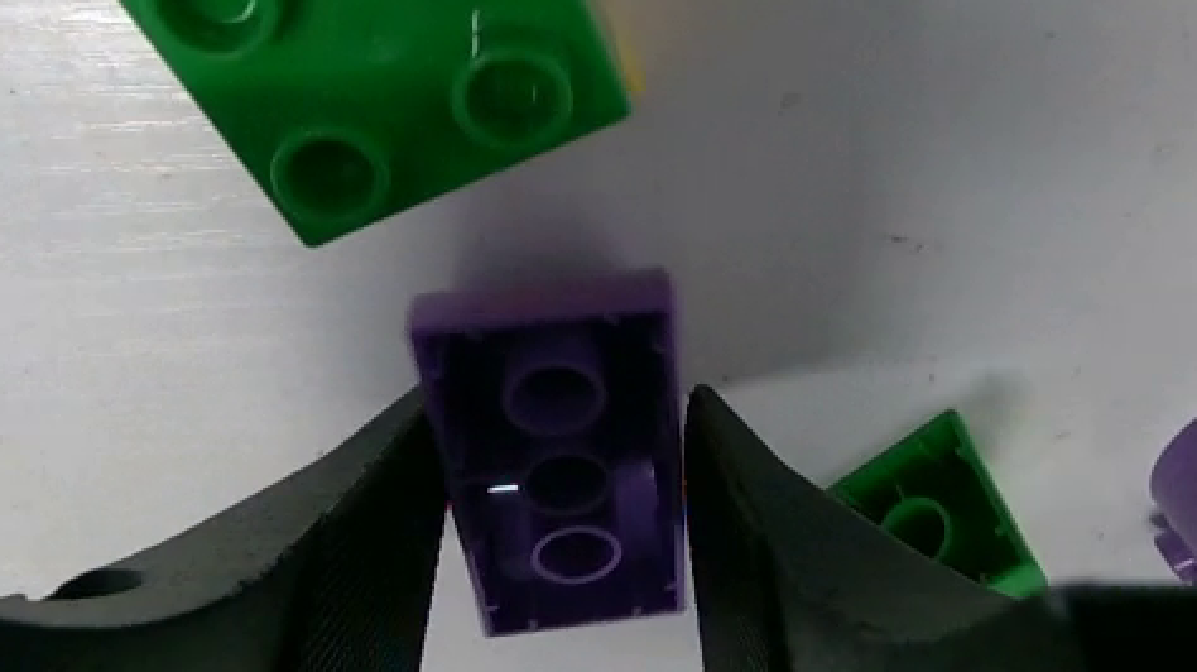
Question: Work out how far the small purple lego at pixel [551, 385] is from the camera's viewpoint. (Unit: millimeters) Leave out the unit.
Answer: 123

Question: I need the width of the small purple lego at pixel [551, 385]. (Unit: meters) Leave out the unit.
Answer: 0.030

